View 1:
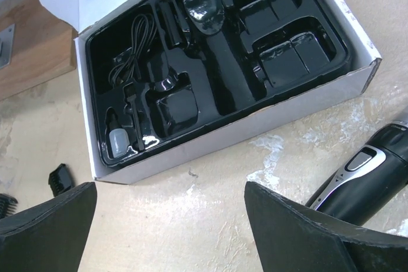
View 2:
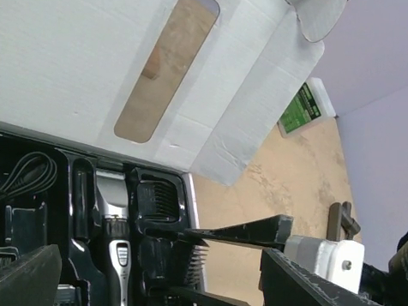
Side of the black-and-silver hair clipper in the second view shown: left.
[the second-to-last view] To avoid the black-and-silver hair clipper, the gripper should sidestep left.
